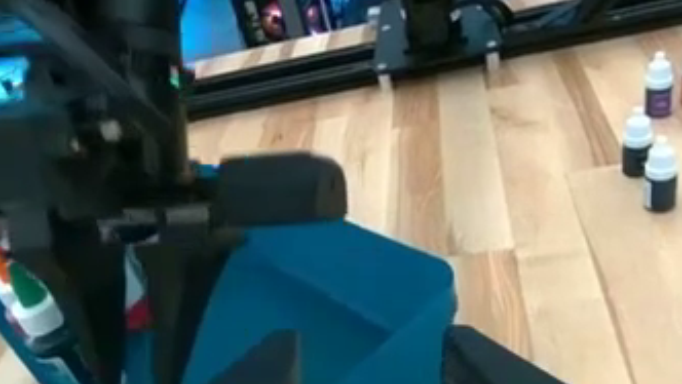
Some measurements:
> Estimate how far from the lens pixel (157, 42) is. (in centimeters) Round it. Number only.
27
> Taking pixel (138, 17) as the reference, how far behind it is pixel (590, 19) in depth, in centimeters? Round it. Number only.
40
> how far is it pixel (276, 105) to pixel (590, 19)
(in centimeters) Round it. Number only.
32
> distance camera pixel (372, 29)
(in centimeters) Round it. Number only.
81
